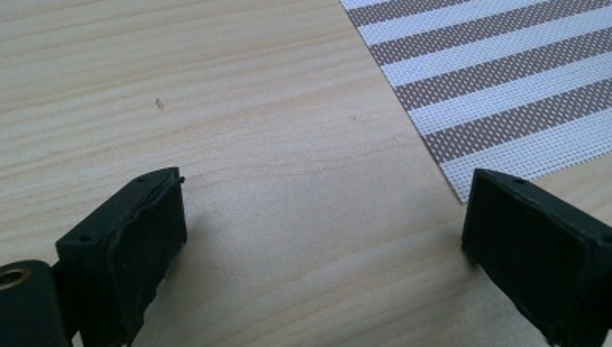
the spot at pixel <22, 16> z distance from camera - 142mm
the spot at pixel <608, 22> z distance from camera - 148mm
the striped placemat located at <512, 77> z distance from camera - 132mm
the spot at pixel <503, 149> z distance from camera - 117mm
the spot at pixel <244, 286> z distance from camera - 95mm
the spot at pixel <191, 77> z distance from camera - 128mm
